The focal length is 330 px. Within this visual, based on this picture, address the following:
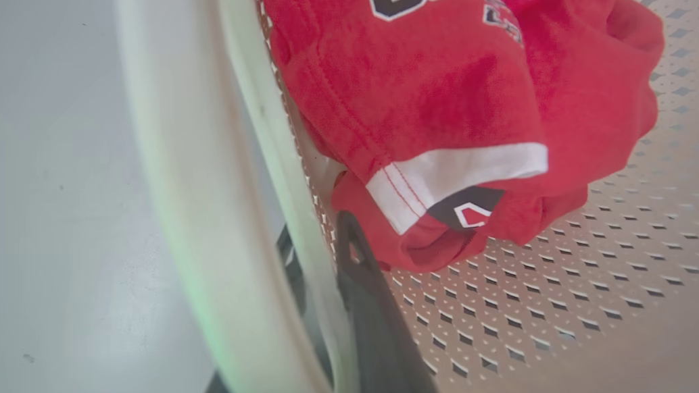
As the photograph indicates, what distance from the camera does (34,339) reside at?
14.29 inches

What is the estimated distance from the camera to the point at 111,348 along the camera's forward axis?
374 millimetres

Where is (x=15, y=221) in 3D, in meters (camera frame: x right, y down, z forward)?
(-0.367, 0.027, 0.332)

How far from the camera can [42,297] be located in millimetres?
358

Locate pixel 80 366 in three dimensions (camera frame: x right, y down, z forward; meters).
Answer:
(-0.332, 0.211, 0.377)

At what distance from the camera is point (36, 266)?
34.9 cm

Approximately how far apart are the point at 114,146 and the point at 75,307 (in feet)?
0.672

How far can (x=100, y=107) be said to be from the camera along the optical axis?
0.326 metres

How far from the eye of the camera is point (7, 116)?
305 millimetres

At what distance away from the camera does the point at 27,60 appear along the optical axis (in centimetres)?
29.8

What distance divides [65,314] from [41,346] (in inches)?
2.05

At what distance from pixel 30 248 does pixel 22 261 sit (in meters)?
0.020

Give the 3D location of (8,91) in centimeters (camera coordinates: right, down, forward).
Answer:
(-34.1, -10.6, 30.0)

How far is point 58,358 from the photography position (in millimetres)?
370

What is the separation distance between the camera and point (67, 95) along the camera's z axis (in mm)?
316
